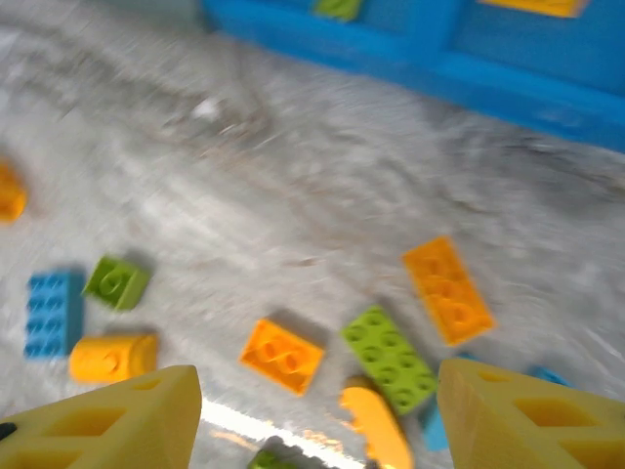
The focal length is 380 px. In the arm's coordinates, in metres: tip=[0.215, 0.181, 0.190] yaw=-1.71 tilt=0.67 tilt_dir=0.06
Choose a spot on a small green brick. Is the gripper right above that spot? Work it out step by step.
Small green brick: at (389, 359)
Going straight down, the gripper lands at: (355, 341)
Offset right in the picture ~ 0.021 m
Offset up in the picture ~ -0.011 m
Picture right, in the arm's axes = (cos(yaw), sin(yaw)) = (cos(-1.71), sin(-1.71)) = (-0.139, -0.990)
Picture up, in the arm's axes = (-sin(yaw), cos(yaw)) = (0.990, -0.139)
Move = offset right * picture right + offset up * picture up = 0.021 * (-0.139, -0.990) + (-0.011) * (0.990, -0.139) = (-0.014, -0.019) m
Target = tip + move = (0.215, 0.181) + (-0.014, -0.019) = (0.201, 0.162) m
Length of the move = sqrt((-0.014)**2 + (-0.019)**2) = 0.024 m
Lined up (within 0.02 m)? 0.024 >= 0.02, so no
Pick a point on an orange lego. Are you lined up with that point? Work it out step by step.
Orange lego: at (459, 312)
Going straight down, the gripper lands at: (355, 341)
Offset right in the picture ~ 0.065 m
Offset up in the picture ~ 0.016 m
Picture right, in the arm's axes = (cos(yaw), sin(yaw)) = (cos(-1.71), sin(-1.71)) = (-0.139, -0.990)
Picture up, in the arm's axes = (-sin(yaw), cos(yaw)) = (0.990, -0.139)
Move = offset right * picture right + offset up * picture up = 0.065 * (-0.139, -0.990) + 0.016 * (0.990, -0.139) = (0.007, -0.067) m
Target = tip + move = (0.215, 0.181) + (0.007, -0.067) = (0.222, 0.114) m
Length of the move = sqrt(0.007**2 + (-0.067)**2) = 0.067 m
Lined up (within 0.02 m)? 0.067 >= 0.02, so no
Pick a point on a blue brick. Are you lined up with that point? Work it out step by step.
Blue brick: at (55, 302)
Going straight down, the gripper lands at: (355, 341)
Offset right in the picture ~ -0.219 m
Offset up in the picture ~ 0.030 m
Picture right, in the arm's axes = (cos(yaw), sin(yaw)) = (cos(-1.71), sin(-1.71)) = (-0.139, -0.990)
Picture up, in the arm's axes = (-sin(yaw), cos(yaw)) = (0.990, -0.139)
Move = offset right * picture right + offset up * picture up = -0.219 * (-0.139, -0.990) + 0.030 * (0.990, -0.139) = (0.060, 0.213) m
Target = tip + move = (0.215, 0.181) + (0.060, 0.213) = (0.275, 0.394) m
Length of the move = sqrt(0.060**2 + 0.213**2) = 0.221 m
Lined up (within 0.02 m)? 0.221 >= 0.02, so no
